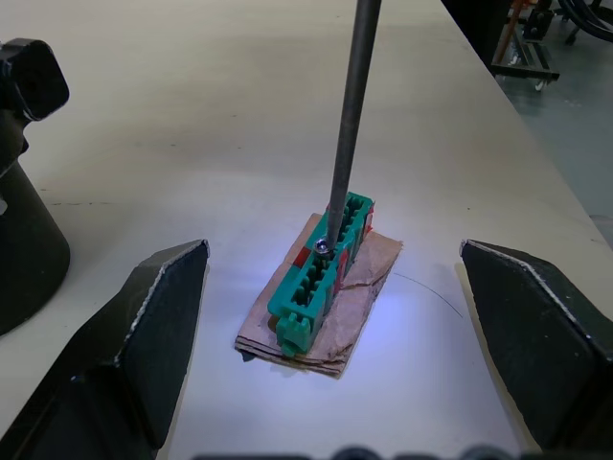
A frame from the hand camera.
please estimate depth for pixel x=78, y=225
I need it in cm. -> 12.1 cm
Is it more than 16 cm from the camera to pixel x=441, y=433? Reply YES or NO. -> NO
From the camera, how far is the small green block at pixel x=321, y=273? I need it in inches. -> 3.7 in
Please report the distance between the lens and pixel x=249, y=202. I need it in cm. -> 13.2 cm
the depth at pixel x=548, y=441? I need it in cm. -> 6.5 cm
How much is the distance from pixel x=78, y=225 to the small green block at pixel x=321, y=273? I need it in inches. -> 3.3 in
